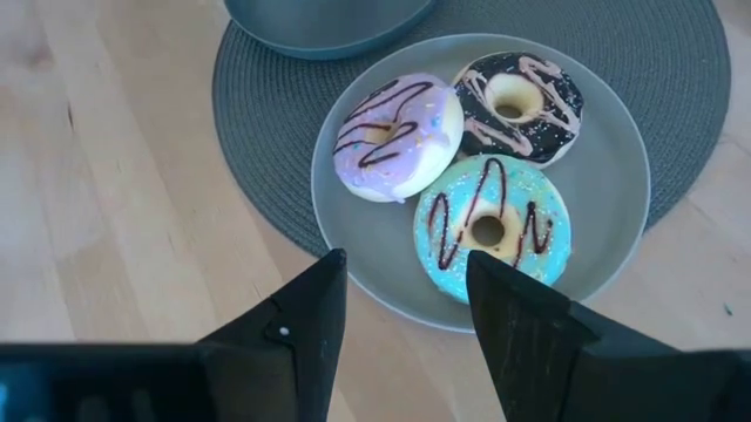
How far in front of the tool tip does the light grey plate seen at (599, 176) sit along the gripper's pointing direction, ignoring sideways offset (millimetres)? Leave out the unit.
126
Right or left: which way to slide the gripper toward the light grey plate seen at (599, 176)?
right
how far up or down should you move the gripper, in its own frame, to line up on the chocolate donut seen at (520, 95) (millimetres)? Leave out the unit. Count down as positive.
-40
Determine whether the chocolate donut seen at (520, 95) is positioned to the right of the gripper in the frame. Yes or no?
yes
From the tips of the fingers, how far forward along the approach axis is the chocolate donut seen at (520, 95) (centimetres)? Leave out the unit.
14.8
